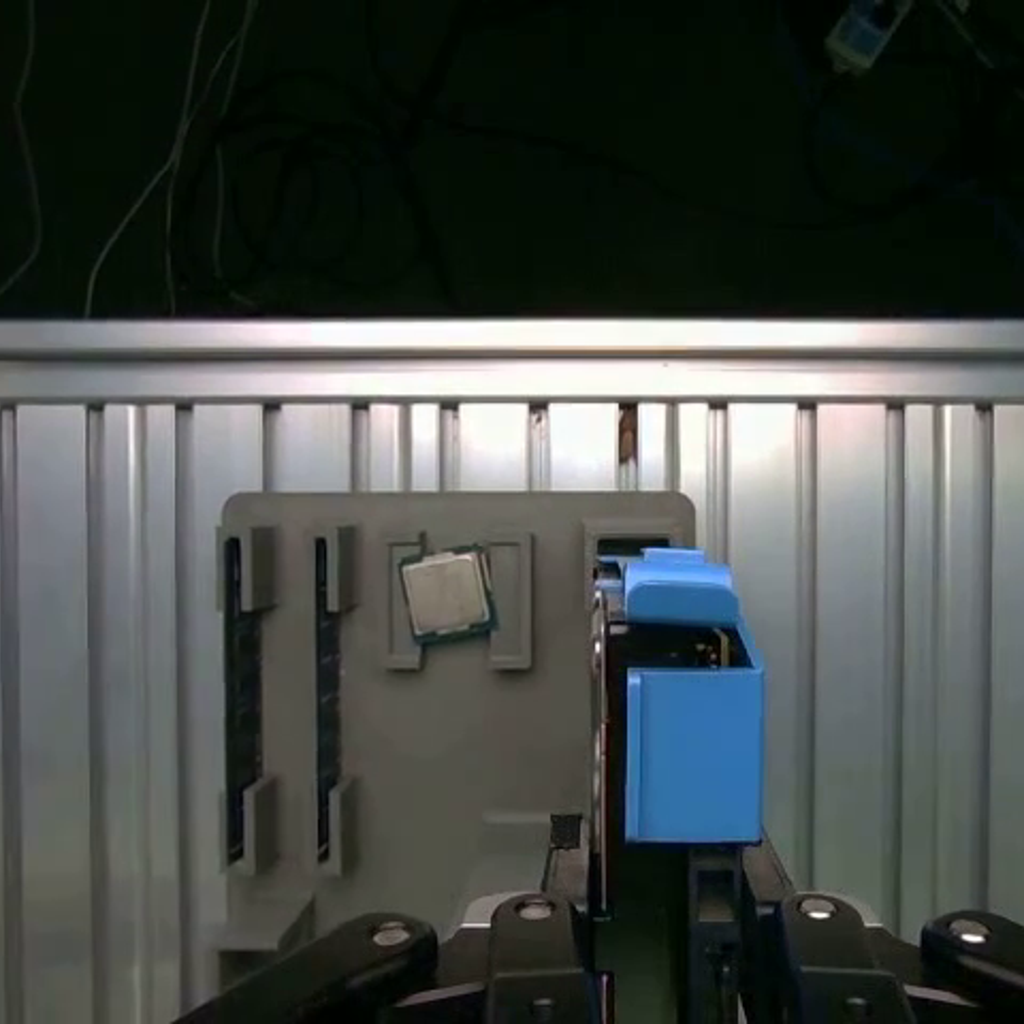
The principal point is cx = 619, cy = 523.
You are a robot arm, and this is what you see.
Q: Can you work out the 3D position of the small square chip relative to the camera? Please use x right, y forward, z up and give the numbers in millimeters.
A: (-73, 354, -26)
